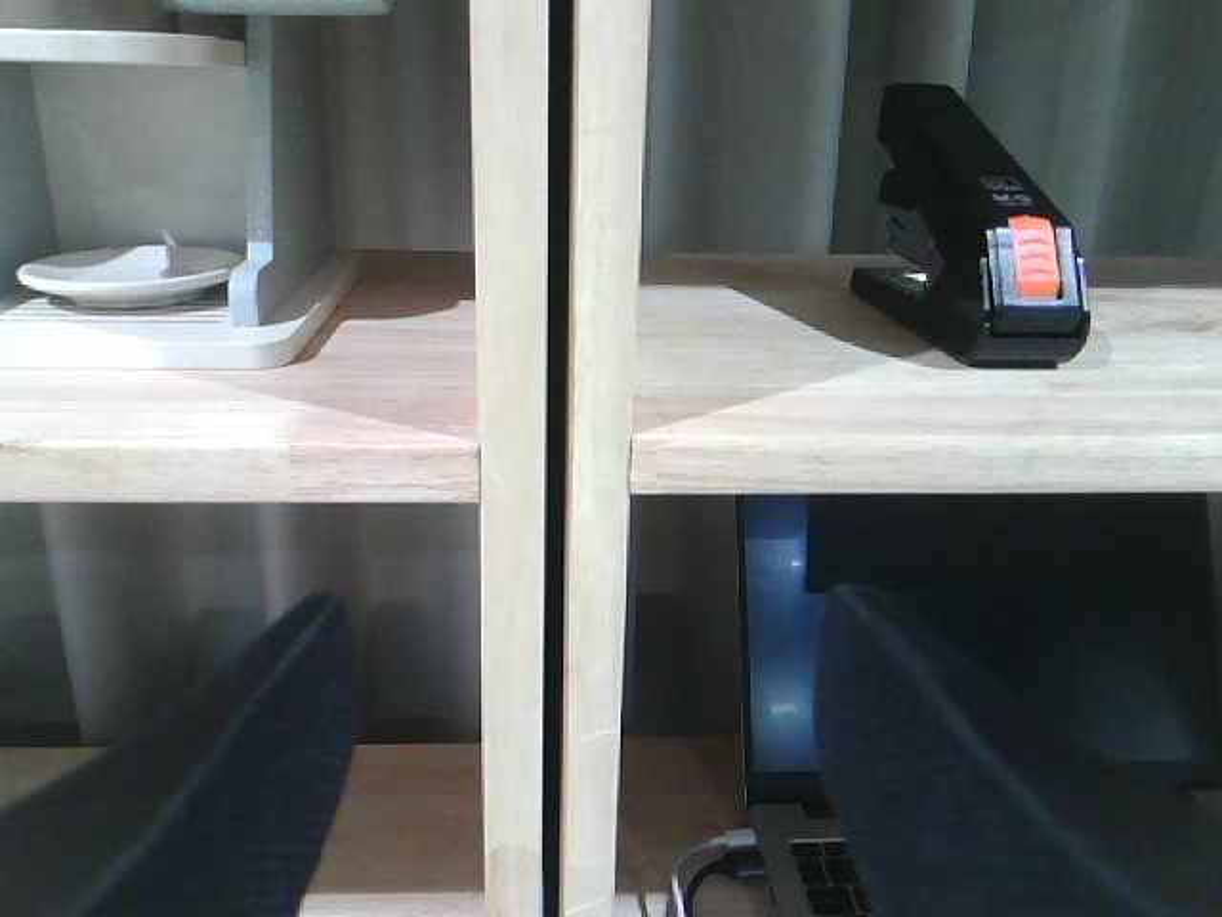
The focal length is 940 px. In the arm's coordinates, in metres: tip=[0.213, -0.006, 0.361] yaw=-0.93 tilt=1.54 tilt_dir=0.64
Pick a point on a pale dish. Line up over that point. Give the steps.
Pale dish: pixel (130, 274)
Going straight down, the gripper lands at: (580, 856)
Gap right in the image ≈ -0.169 m
Gap up in the image ≈ 0.264 m
Image right, in the arm's axes = (cos(yaw), sin(yaw)) = (cos(-0.93), sin(-0.93)) = (0.598, -0.802)
Image up, in the arm's axes = (-sin(yaw), cos(yaw)) = (0.802, 0.598)
Move = gap right · image right + gap up · image up = -0.169 · (0.598, -0.802) + 0.264 · (0.802, 0.598) = (0.111, 0.293) m
Goal = tip + move = (0.213, -0.006) + (0.111, 0.293) = (0.324, 0.287) m
Length of the move = √(0.111² + 0.293²) = 0.313 m
Already lined up (within 0.02 m)? 0.313 ≥ 0.02, so no
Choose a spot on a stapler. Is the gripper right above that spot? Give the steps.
Stapler: pixel (984, 230)
Going straight down, the gripper lands at: (580, 856)
Gap right in the image ≈ 0.146 m
Gap up in the image ≈ 0.232 m
Image right, in the arm's axes = (cos(yaw), sin(yaw)) = (cos(-0.93), sin(-0.93)) = (0.598, -0.802)
Image up, in the arm's axes = (-sin(yaw), cos(yaw)) = (0.802, 0.598)
Move = gap right · image right + gap up · image up = 0.146 · (0.598, -0.802) + 0.232 · (0.802, 0.598) = (0.273, 0.022) m
Goal = tip + move = (0.213, -0.006) + (0.273, 0.022) = (0.486, 0.016) m
Length of the move = √(0.273² + 0.022²) = 0.274 m
Lined up (within 0.02 m)? 0.274 ≥ 0.02, so no
